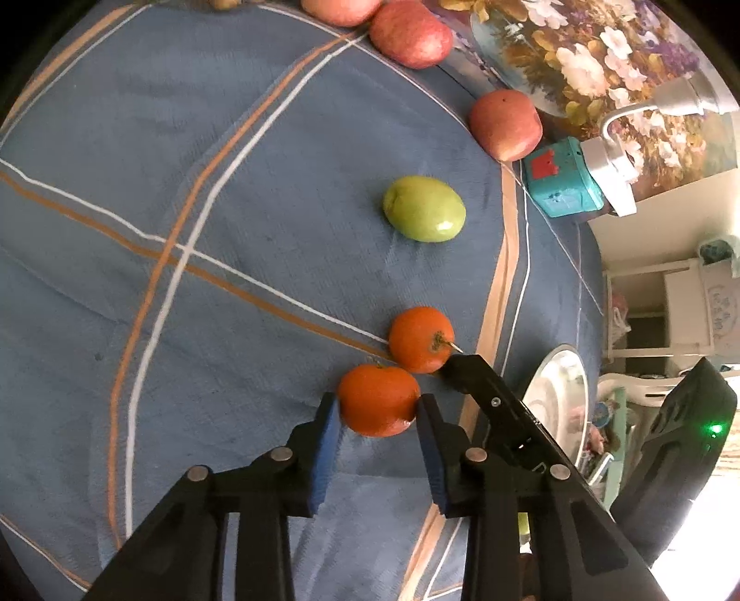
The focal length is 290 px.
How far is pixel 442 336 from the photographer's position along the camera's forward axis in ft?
0.47

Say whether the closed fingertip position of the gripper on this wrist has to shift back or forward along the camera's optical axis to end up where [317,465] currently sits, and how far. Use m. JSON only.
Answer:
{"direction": "back", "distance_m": 0.056}

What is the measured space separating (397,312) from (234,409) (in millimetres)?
101

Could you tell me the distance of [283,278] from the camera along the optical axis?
12.8 cm

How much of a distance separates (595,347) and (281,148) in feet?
1.79

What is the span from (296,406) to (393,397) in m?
0.05

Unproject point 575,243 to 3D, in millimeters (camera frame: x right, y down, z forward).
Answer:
(321, -129, 359)

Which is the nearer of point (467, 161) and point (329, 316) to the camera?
point (329, 316)

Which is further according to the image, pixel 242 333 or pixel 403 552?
pixel 403 552

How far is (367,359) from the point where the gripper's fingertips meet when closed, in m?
0.03

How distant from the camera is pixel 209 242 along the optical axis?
0.11m

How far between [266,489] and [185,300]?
0.09 metres

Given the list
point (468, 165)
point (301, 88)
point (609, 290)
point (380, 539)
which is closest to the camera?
point (301, 88)

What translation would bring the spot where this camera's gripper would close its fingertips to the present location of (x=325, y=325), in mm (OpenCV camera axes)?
(-23, -34, 8)

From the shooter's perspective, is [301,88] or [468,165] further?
[468,165]

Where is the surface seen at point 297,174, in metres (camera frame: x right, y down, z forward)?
(-0.040, -0.079, 0.131)

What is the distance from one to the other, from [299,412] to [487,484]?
94 mm

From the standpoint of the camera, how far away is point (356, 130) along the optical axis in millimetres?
150

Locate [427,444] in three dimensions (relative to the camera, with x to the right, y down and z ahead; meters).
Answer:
(0.019, 0.043, 0.095)

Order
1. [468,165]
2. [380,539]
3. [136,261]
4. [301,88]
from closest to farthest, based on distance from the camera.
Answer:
[136,261] < [301,88] < [380,539] < [468,165]

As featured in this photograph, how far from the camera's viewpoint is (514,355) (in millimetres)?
228

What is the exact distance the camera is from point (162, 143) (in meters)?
0.09

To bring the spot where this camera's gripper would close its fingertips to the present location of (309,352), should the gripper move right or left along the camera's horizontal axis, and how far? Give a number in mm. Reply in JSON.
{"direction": "left", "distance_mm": 31}

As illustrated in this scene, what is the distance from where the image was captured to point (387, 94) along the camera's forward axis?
16.5 centimetres

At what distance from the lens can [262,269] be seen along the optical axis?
12.3 centimetres

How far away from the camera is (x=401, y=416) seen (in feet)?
0.39
